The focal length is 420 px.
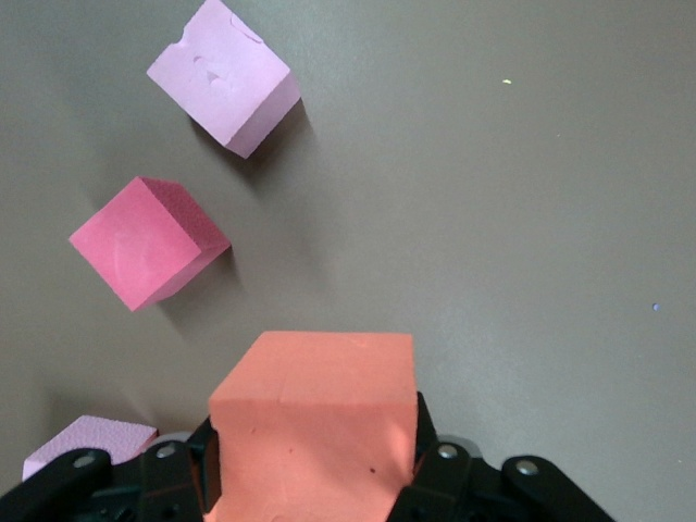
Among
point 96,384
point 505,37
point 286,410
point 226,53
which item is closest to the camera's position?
point 286,410

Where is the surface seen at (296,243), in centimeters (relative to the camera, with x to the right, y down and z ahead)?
(-4.1, -1.7, 31.3)

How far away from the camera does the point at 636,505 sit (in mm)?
337

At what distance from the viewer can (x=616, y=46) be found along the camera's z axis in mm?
296

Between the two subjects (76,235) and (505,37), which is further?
(505,37)

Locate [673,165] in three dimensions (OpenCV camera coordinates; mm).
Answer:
(236, -73, 305)

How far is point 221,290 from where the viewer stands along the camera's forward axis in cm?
31.7

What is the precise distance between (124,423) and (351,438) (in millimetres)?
282

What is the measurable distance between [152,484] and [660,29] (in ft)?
1.294

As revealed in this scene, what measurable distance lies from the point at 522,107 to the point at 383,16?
11.8cm

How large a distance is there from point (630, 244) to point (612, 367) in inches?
3.76

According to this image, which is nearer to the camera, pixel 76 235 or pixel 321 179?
pixel 76 235

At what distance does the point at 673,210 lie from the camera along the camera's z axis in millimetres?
309

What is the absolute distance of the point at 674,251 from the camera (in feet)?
1.026

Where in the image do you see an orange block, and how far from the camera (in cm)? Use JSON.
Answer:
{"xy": [315, 419], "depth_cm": 11.9}

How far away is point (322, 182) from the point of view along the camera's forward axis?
1.008 feet

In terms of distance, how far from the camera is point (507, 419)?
329 millimetres

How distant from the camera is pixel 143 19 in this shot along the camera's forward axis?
0.966ft
